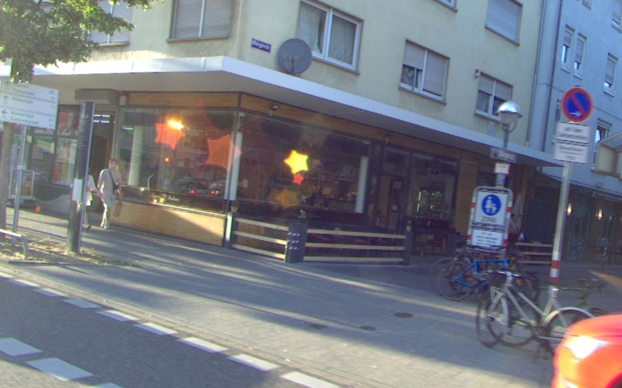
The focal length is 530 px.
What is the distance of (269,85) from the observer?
11568 mm

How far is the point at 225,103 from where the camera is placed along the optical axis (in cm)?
1340

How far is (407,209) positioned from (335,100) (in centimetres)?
577

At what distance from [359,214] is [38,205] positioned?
411 inches

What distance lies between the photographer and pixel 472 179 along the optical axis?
1879 centimetres

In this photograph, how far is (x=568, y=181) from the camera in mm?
22024

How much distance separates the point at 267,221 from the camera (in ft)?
43.7

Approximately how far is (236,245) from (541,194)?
49.9 ft

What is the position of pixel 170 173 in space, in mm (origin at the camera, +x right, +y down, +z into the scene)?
(-4210, -586, 16984)

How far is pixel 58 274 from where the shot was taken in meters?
8.75

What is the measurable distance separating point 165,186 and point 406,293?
9.76 m

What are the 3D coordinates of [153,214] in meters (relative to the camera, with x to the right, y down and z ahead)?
(-4.09, 0.53, 14.68)

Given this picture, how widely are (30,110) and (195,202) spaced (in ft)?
13.9

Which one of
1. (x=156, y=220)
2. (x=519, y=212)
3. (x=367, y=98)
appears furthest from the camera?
(x=519, y=212)

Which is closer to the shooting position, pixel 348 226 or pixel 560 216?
pixel 348 226

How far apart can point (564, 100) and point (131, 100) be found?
491 inches

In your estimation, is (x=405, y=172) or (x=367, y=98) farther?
(x=405, y=172)

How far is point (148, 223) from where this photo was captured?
14812mm

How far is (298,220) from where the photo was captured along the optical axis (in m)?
14.3

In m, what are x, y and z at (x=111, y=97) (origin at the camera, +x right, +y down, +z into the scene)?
(-5.51, -2.59, 15.86)

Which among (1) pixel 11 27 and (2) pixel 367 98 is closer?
(1) pixel 11 27

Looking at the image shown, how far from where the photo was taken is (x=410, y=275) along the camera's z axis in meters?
12.1

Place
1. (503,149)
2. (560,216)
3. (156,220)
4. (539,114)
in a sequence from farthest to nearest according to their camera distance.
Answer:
1. (560,216)
2. (539,114)
3. (503,149)
4. (156,220)
